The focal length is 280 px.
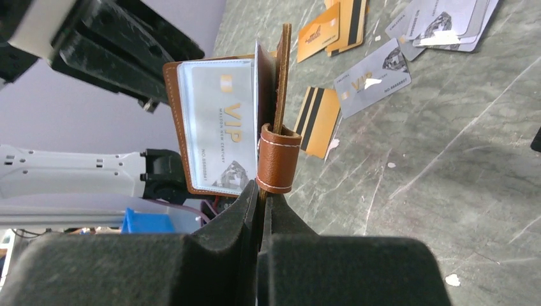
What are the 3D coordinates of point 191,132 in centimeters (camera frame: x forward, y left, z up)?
(20.0, 6.1, 1.4)

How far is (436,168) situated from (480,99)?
0.06 metres

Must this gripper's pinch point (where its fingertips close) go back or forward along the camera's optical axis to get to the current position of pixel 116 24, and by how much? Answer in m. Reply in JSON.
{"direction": "forward", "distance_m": 0.031}

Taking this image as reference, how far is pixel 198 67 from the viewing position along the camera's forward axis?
185mm

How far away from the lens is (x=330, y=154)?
338mm

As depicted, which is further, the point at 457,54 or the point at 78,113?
the point at 78,113

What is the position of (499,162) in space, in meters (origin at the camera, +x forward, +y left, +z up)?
(0.201, -0.165, -0.008)

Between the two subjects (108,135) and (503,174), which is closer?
(503,174)

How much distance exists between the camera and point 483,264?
7.87 inches

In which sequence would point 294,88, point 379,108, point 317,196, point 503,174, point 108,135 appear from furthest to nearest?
point 108,135 → point 294,88 → point 317,196 → point 379,108 → point 503,174

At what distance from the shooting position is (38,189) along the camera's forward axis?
394mm

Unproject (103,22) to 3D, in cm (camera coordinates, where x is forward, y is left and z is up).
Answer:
(17.5, 11.0, 8.3)

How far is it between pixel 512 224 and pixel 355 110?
0.17 meters

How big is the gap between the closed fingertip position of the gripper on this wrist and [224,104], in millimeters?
68

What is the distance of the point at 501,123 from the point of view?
20.3cm

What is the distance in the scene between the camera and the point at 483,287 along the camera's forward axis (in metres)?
0.20

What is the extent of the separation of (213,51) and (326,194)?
0.54m

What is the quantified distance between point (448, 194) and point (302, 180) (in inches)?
7.08

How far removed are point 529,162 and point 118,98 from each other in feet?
2.48

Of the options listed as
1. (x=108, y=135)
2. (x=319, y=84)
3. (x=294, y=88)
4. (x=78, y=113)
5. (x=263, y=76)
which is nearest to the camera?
(x=263, y=76)

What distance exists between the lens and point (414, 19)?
263mm

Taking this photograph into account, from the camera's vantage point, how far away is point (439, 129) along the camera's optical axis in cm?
23.8

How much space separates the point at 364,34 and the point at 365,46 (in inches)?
0.60

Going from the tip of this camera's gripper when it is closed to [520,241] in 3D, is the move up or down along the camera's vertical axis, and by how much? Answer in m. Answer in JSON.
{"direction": "down", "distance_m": 0.043}

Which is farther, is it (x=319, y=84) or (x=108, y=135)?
(x=108, y=135)

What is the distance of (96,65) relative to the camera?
0.19 meters

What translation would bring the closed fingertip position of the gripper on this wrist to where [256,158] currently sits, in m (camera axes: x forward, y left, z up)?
(0.033, 0.007, 0.014)
